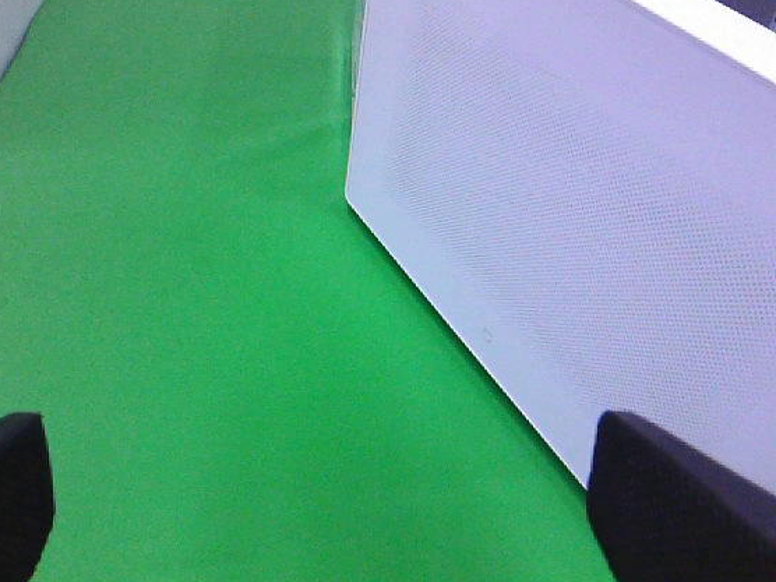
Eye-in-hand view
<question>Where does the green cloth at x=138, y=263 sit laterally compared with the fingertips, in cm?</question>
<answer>Left: 12.3 centimetres.</answer>
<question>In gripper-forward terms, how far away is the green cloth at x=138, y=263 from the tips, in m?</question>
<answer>0.343 metres.</answer>
